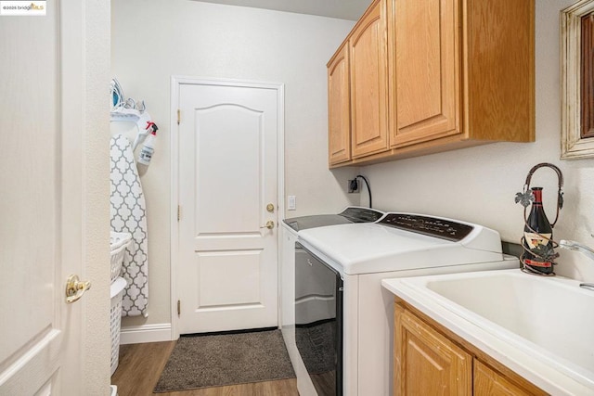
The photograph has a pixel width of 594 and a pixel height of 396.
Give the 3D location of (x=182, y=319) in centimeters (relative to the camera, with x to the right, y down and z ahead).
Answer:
(-95, 101, 224)

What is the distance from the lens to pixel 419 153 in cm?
162

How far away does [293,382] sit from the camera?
1.73 metres

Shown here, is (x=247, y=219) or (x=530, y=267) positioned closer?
(x=530, y=267)

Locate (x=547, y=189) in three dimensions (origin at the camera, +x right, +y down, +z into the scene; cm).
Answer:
(96, -3, 104)

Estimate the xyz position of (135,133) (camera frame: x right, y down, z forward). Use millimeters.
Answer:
(-1300, -521, 2172)

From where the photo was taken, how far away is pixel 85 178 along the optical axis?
2.90 ft

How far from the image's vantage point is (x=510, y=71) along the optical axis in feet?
3.52

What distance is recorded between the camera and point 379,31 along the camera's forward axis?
154 centimetres

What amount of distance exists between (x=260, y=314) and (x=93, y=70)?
208 centimetres

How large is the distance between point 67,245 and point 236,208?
157 centimetres

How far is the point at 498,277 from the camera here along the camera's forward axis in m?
1.00

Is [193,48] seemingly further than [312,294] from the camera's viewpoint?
Yes

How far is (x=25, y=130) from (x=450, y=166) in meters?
1.71

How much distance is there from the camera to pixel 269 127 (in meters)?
2.39

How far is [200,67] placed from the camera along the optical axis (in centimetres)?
229

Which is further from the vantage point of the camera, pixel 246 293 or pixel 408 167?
pixel 246 293

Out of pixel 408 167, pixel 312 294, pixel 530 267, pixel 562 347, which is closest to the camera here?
pixel 562 347

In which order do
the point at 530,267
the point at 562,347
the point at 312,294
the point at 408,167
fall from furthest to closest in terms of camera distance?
the point at 408,167
the point at 312,294
the point at 530,267
the point at 562,347

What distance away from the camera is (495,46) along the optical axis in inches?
41.1

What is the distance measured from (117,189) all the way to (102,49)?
135 cm

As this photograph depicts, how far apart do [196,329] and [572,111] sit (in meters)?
2.64

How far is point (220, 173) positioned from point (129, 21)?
4.57ft
